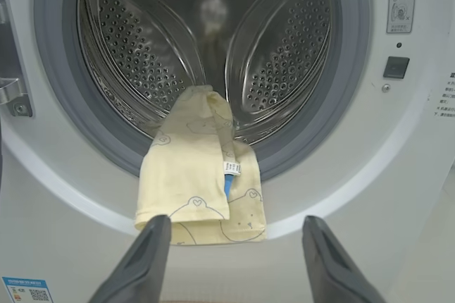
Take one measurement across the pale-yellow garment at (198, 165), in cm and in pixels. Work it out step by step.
True size ≈ 13.8 cm
Endpoints: (141, 165), (257, 165)
Size in pixels = 257 - 141 = 116 px
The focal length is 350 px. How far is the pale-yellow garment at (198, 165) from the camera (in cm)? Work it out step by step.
Distance = focal length · true size / size in pixels = 350 · 13.8 / 116 = 41.6 cm
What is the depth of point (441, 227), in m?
0.889
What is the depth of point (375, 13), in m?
0.332
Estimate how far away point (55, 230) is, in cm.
45.7
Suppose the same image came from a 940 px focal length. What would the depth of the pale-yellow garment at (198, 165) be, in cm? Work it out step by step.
Distance = focal length · true size / size in pixels = 940 · 13.8 / 116 = 111.8 cm
